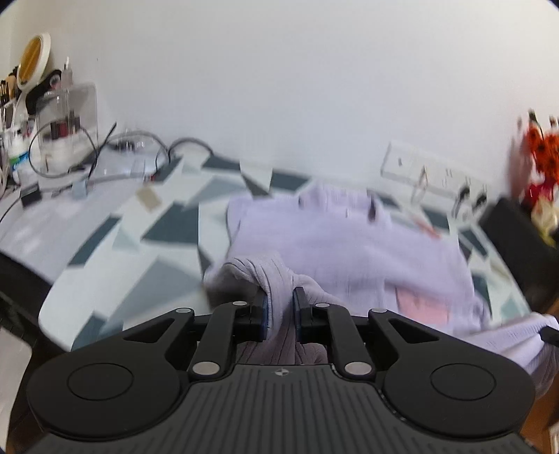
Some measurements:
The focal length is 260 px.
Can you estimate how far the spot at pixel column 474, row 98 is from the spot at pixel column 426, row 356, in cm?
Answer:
Roughly 78.5cm in a straight line.
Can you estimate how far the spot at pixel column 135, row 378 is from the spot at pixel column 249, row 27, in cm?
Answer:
Roughly 70.7cm in a straight line.
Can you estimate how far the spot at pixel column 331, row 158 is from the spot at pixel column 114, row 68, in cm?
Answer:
Roughly 71.8cm in a straight line.
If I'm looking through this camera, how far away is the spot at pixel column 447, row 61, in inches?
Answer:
18.7in or so.
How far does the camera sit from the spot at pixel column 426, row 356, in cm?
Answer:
6.1cm.
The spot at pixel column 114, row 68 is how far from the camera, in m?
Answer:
About 0.558m.
